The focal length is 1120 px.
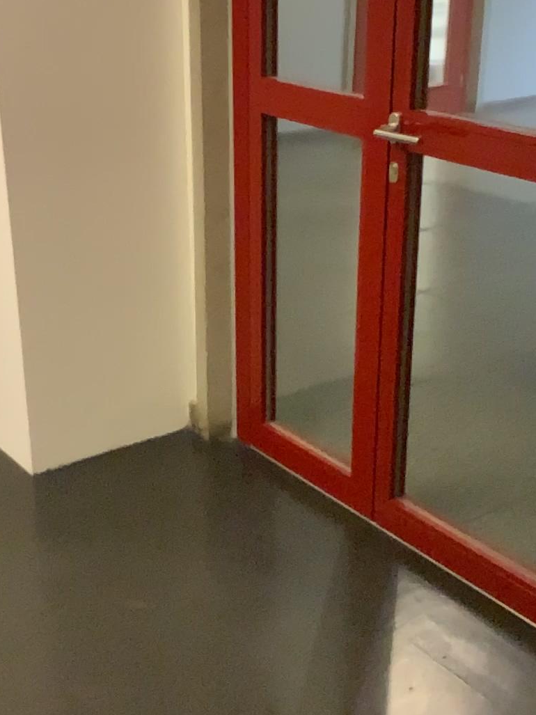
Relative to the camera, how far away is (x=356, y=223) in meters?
2.72

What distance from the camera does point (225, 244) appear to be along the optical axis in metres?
3.13

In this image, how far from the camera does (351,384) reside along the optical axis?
2.92 metres

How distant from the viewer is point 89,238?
121 inches

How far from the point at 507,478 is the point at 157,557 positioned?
1.03 m

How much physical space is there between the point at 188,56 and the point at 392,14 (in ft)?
2.51

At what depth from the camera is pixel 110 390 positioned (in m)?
3.28

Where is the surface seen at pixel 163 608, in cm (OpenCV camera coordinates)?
(-24, 58, 259)

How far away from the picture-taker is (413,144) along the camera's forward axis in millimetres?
2506

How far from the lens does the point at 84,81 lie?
2914 millimetres

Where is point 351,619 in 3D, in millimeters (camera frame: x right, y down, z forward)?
(190, 599, 2553)

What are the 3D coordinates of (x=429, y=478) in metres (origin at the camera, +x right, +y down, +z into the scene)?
(0.46, 0.35, 3.18)

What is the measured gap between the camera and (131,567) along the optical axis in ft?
9.05

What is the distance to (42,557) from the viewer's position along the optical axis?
9.19 feet
